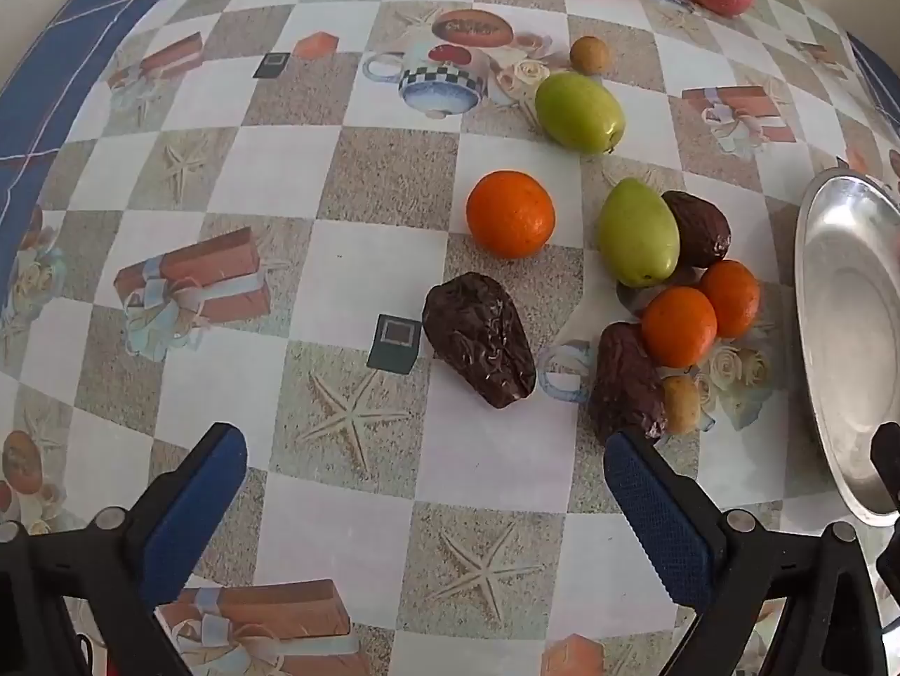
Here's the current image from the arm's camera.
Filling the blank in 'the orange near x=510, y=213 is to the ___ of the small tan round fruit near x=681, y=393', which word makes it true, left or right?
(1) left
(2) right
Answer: (1) left
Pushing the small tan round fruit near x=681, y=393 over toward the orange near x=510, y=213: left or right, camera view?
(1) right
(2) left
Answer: (2) left
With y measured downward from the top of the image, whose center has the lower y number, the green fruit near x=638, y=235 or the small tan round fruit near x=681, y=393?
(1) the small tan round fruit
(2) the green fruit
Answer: (2) the green fruit
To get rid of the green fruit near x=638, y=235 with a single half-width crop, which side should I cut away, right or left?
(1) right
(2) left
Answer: (1) right
